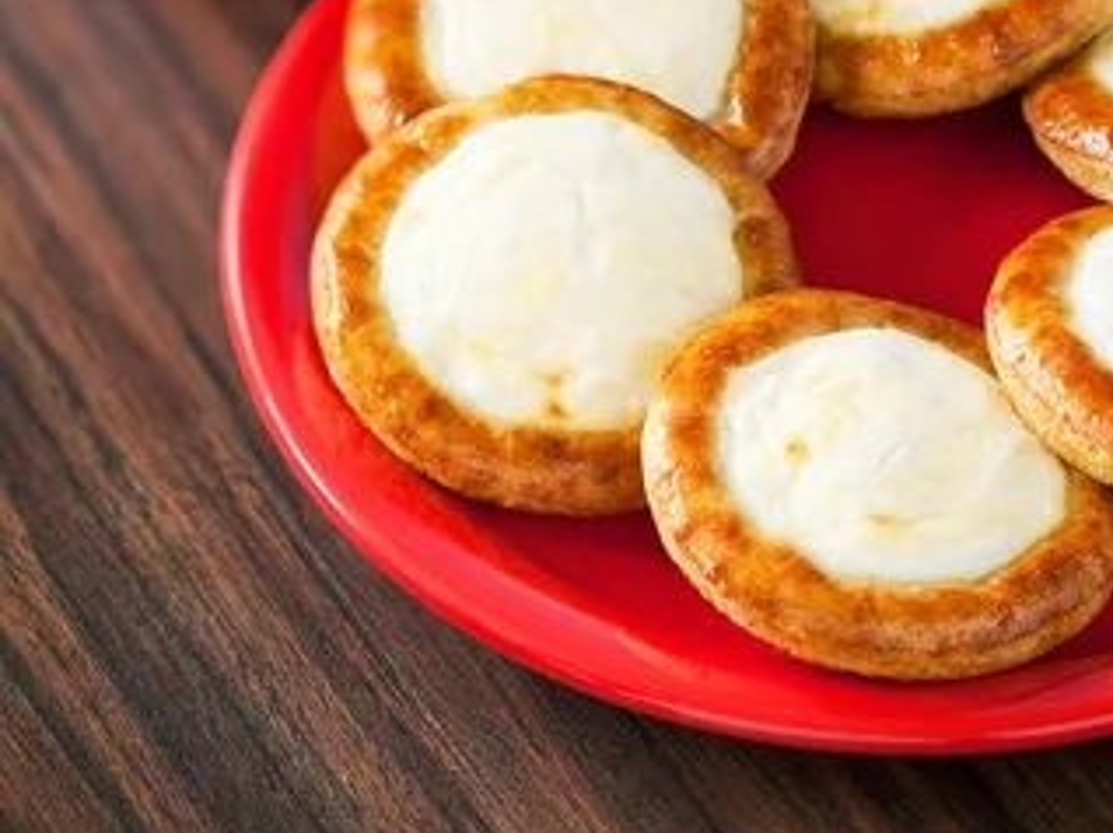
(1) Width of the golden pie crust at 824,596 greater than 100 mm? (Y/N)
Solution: N
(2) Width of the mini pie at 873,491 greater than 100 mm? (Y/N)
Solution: N
